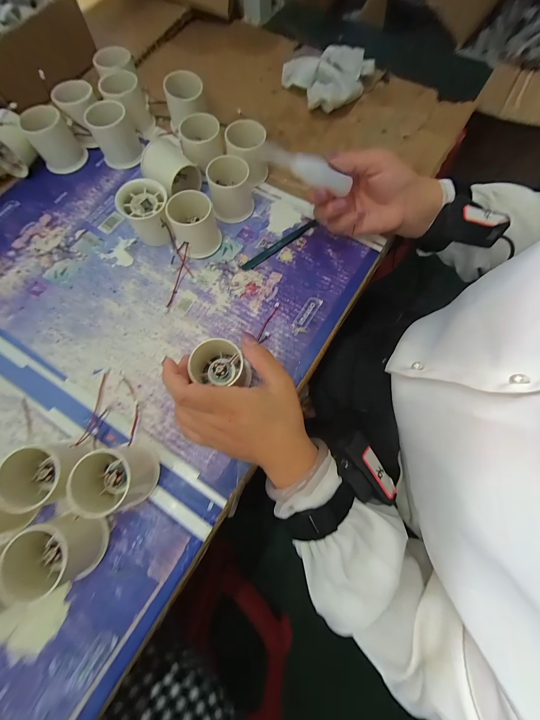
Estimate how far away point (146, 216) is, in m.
0.30
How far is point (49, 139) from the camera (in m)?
0.33
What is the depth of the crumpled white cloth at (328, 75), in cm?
40.1
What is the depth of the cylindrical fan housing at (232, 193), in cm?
33.3
